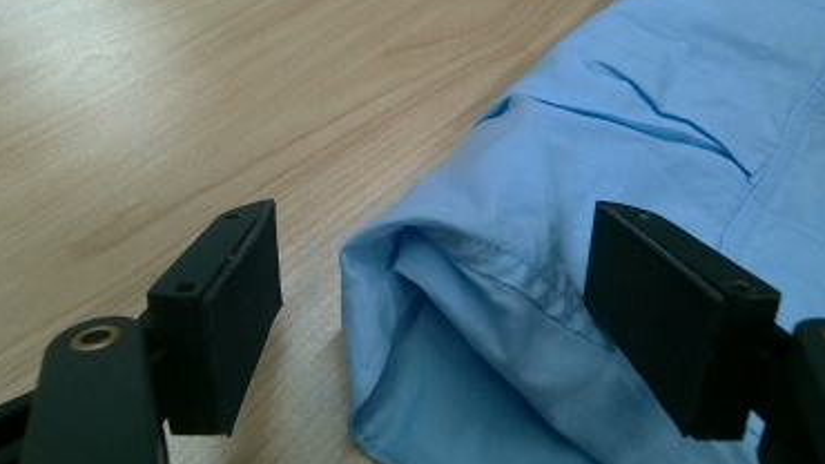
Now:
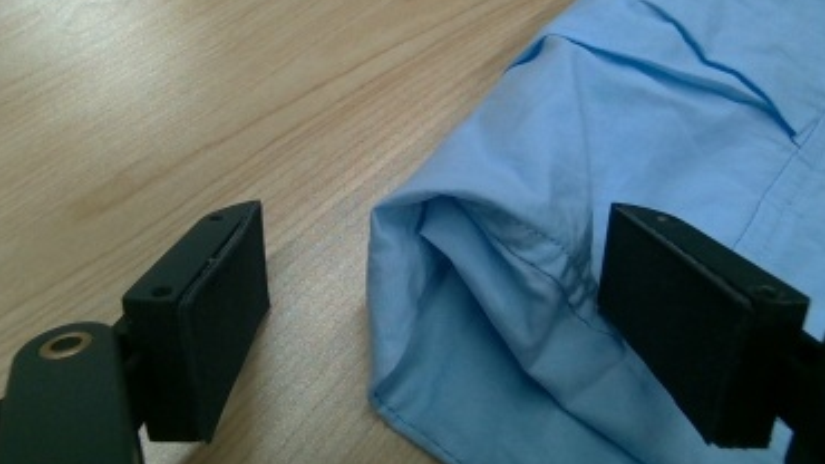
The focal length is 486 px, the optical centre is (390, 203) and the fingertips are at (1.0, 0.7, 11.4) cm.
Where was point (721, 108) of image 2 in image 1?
[677, 152]
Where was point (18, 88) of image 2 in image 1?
[25, 135]
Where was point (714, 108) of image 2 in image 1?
[671, 153]
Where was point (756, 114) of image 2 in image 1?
[712, 157]
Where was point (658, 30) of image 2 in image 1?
[615, 86]
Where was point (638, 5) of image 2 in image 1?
[595, 66]
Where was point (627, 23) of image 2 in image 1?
[586, 81]
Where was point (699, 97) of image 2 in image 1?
[655, 143]
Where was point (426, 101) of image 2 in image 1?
[404, 150]
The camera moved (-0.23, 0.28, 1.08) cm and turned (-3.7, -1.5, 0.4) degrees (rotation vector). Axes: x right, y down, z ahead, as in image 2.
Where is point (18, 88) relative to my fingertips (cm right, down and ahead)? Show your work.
Same point in image 1: (25, 135)
Lens distortion: small
Without the rotation = (25, 135) rotated by (3.7, 1.5, -0.4) degrees = (40, 107)
Parallax in x = 40 - 18 = 22 px
Pixels from centre = 40 - 390 = -350 px
Depth = (focal length * move right - pixels from centre * move ahead) / parallax = (486 * (-0.23) - (-350) * 1.08) / 22 = (-111.78 - (-378)) / 22 = 266.22 / 22 = 12.1 cm
Right of the camera = (x - centre x) * depth / focal length = (18 - 390) * 12.1 / 486 = -9.3 cm
Down from the camera = (y - centre y) * depth / focal length = (88 - 203) * 12.1 / 486 = -2.9 cm
From the fingertips = (right, down, depth) - fingertips = (-9.3, -2.9, 12.1) - (1.0, 0.7, 11.4) = (-10.3, -3.6, 0.7) cm
If I closed now, would that point be between the fingertips? no
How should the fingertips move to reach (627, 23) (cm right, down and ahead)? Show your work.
Same point in image 1: (586, 81)
Lens distortion: small, but the shift is too small to rely on once the turn is undone
Depth by eye ≈ 11.9 cm
Right of the camera = (x - centre x) * depth / focal length = (627 - 390) * 11.9 / 486 = 5.8 cm
Down from the camera = (y - centre y) * depth / focal length = (23 - 203) * 11.9 / 486 = -4.4 cm
From the fingertips = (right, down, depth) - fingertips = (5.8, -4.4, 11.9) - (1.0, 0.7, 11.4) = (4.8, -5.1, 0.5) cm
If I closed now, would that point be between the fingertips? no
